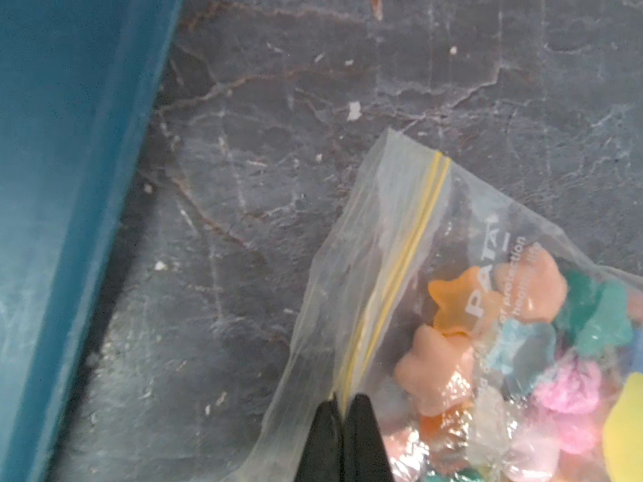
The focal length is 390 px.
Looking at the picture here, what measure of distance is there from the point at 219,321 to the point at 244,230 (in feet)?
0.075

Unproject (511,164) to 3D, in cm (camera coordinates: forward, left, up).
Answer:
(11.3, -5.8, 2.2)

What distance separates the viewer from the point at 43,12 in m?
0.074

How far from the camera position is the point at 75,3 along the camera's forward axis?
0.246ft

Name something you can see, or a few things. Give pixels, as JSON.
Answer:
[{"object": "ziploc bag", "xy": [400, 213]}]

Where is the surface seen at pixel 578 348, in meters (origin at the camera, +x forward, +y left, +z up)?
(0.112, -0.076, -0.029)

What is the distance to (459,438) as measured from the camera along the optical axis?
0.104 meters

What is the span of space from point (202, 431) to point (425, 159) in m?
0.091

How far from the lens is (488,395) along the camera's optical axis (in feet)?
0.345

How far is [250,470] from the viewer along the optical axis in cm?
11.3

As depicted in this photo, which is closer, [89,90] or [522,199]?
[89,90]

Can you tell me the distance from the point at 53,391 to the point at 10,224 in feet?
0.120

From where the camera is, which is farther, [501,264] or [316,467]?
[501,264]

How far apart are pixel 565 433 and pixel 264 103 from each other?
0.123 m

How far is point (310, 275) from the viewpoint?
105mm

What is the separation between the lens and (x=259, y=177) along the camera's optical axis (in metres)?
0.096

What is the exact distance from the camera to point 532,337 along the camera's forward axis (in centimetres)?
10.8
